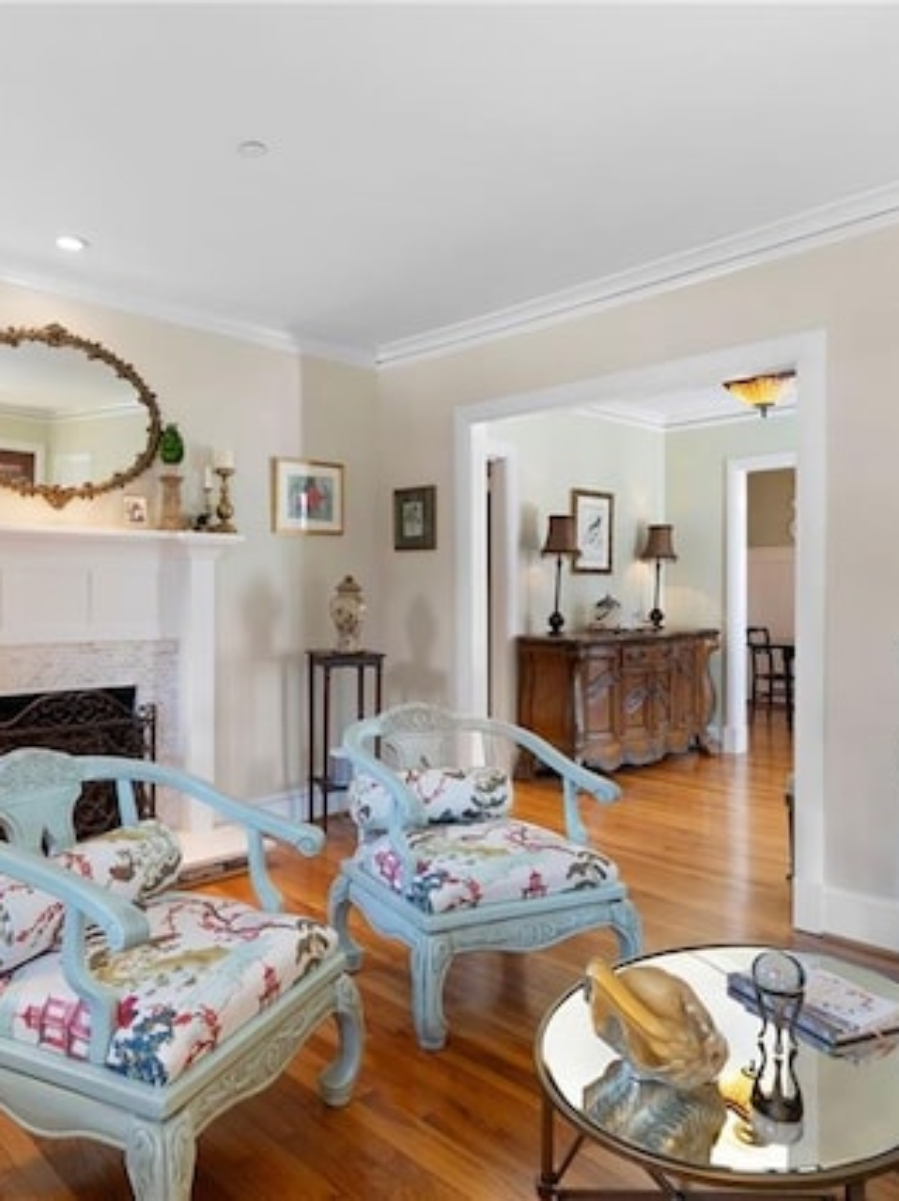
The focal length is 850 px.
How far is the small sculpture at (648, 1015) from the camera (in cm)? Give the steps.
Endpoints: (590, 962), (717, 1079)
Real size ≈ 28.8 cm
Size in the image = √((717 - 590)² + (1079 - 962)²) = 173 px
Distance from the camera = focal length · real size / size in the image = 850 · 28.8 / 173 = 141.5 cm
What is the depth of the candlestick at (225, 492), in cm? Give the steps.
Endpoints: (224, 460), (224, 533)
Real size ≈ 34.5 cm
Size in the image = 533 - 460 = 73 px
Distance from the camera = focal length · real size / size in the image = 850 · 34.5 / 73 = 401.7 cm
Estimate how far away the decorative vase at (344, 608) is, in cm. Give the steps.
Endpoints: (346, 575), (346, 651)
Real size ≈ 39.0 cm
Size in the image = 651 - 575 = 76 px
Distance from the camera = focal length · real size / size in the image = 850 · 39.0 / 76 = 436.2 cm
